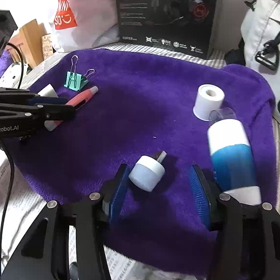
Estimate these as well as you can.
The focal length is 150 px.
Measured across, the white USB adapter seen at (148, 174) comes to 2.3 centimetres.
